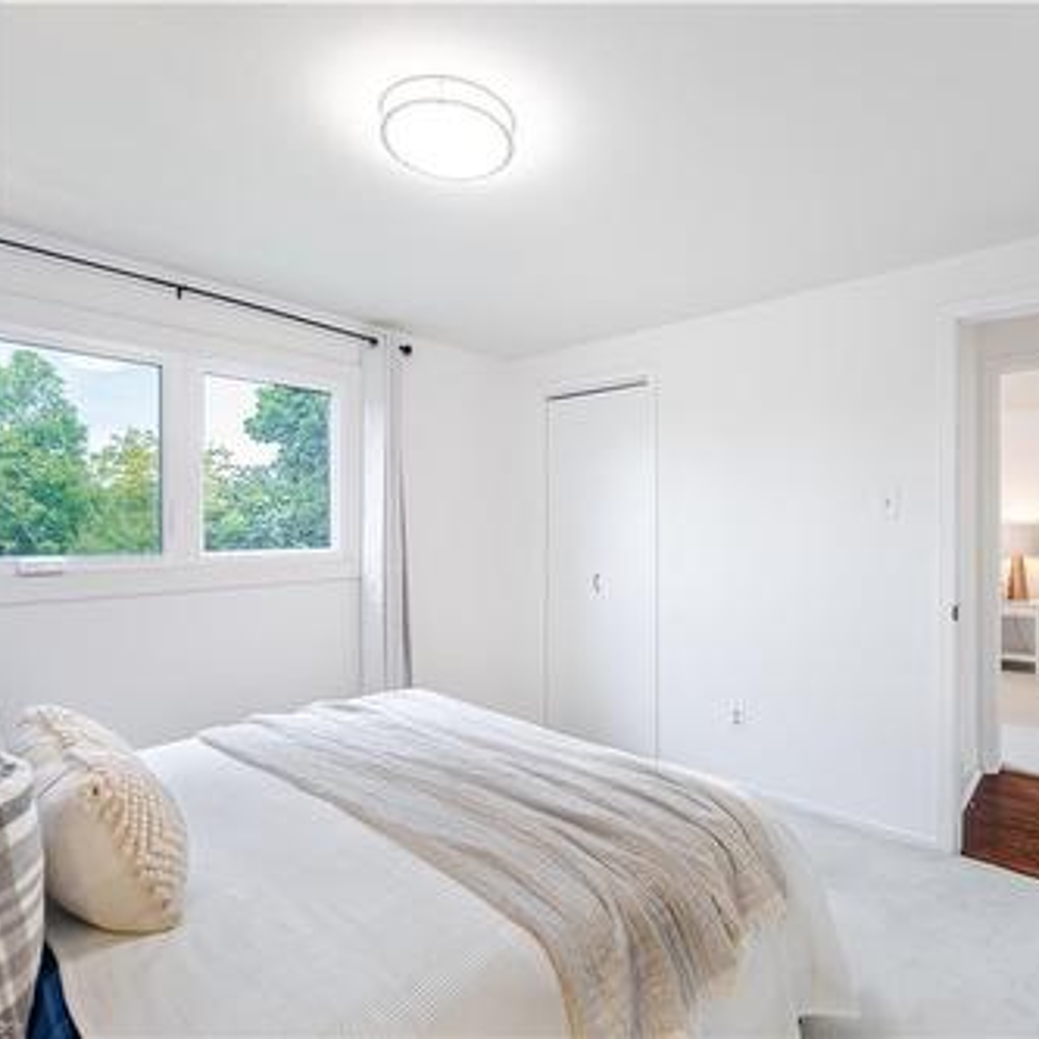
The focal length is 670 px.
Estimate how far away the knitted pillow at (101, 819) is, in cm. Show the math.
Opposite edges: (77, 712), (124, 935)
Real size ~ 38.3 cm
Size in the image = sqrt((124 - 77)**2 + (935 - 712)**2) = 228 px
Distance = focal length * real size / size in the image = 670 * 38.3 / 228 = 112.5 cm
